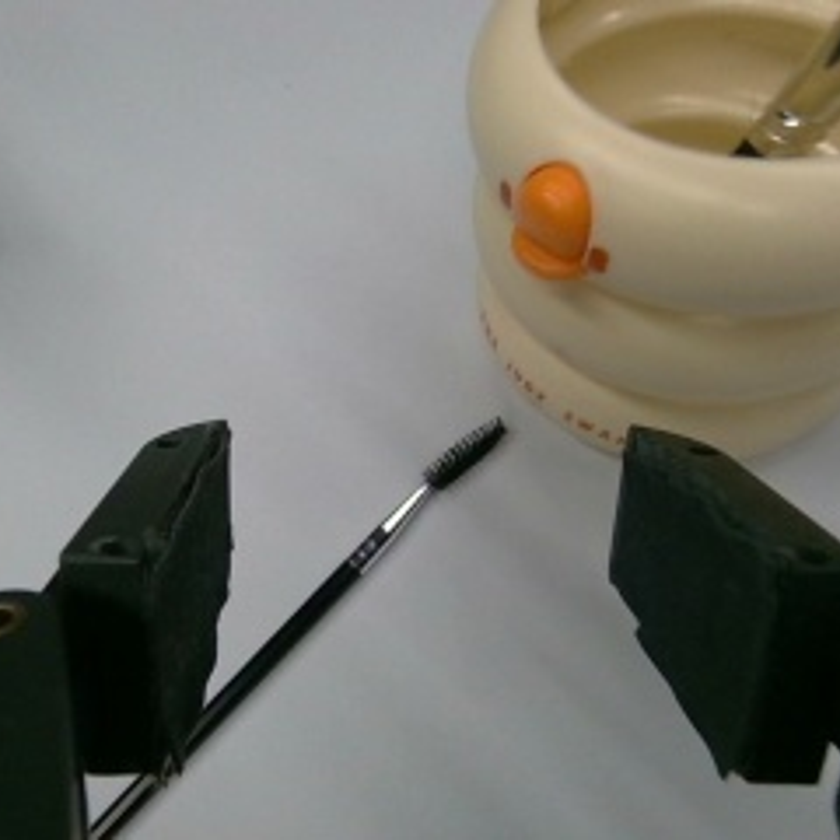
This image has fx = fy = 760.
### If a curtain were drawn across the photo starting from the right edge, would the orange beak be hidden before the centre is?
yes

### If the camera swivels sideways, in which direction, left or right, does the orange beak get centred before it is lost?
right

